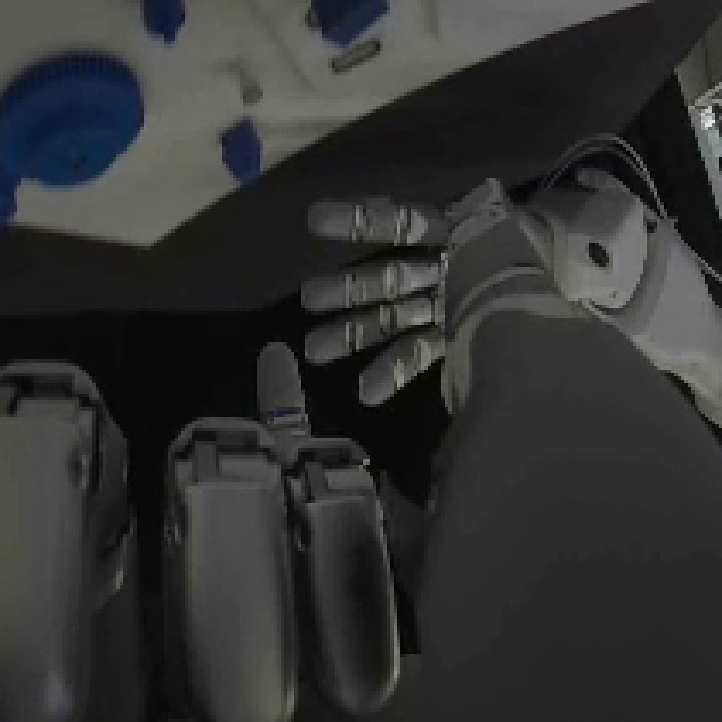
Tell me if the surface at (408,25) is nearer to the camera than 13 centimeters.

Nope.

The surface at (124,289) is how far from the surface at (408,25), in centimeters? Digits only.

30.2

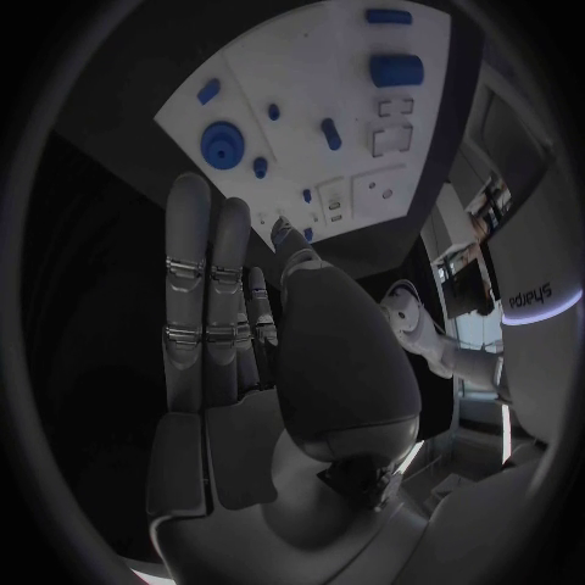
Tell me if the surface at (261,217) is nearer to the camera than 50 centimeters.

Yep.

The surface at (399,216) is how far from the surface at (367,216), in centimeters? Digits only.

10.0

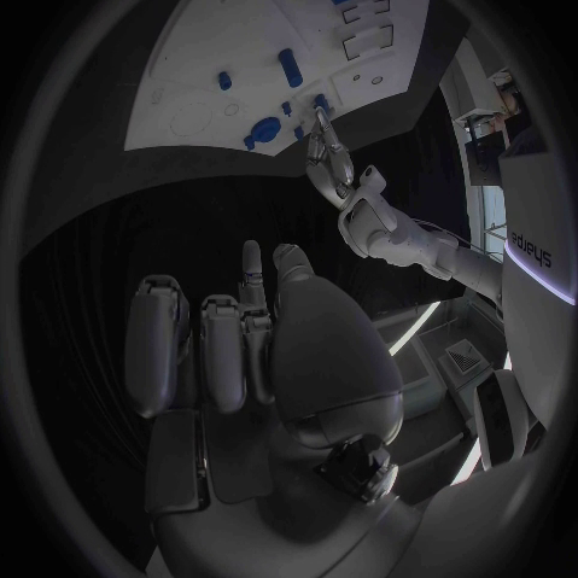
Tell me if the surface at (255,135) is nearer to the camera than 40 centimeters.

Yep.

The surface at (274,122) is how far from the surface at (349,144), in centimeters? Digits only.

42.6

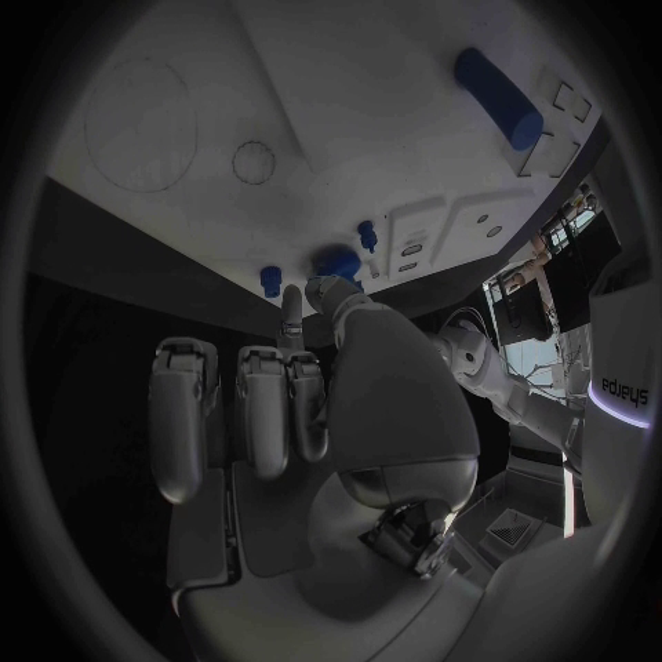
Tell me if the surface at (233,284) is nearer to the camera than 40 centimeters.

Yep.

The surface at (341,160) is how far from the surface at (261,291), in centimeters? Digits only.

15.6

